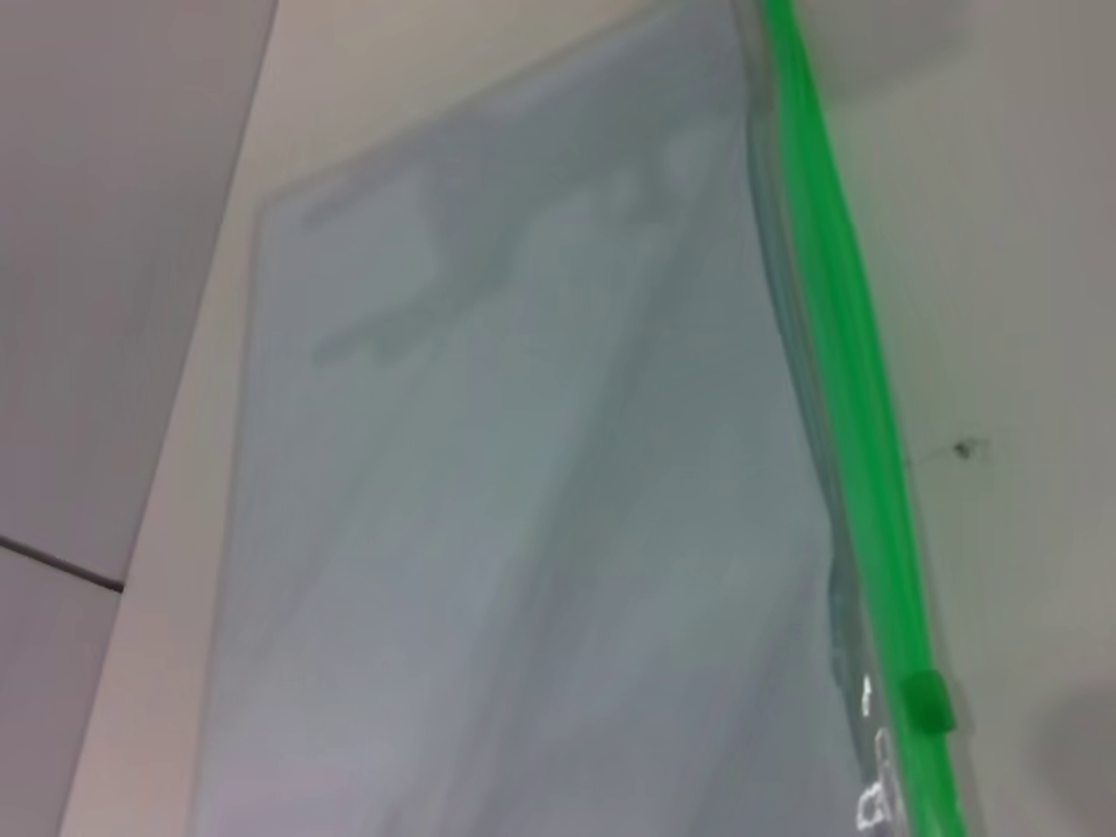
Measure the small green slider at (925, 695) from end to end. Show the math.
Real size ~ 1.3 cm
Edge pixels: (919, 671), (934, 732)
Apparent size = sqrt((934 - 919)**2 + (732 - 671)**2) = 63 px
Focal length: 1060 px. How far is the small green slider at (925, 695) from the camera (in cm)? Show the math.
Distance from the camera = focal length * real size / apparent size = 1060 * 1.3 / 63 = 21.9 cm
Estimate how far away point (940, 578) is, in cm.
24.4
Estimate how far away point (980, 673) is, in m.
0.23
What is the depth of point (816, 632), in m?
0.25
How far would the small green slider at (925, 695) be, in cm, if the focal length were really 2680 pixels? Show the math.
Distance from the camera = focal length * real size / apparent size = 2680 * 1.3 / 63 = 55.3 cm
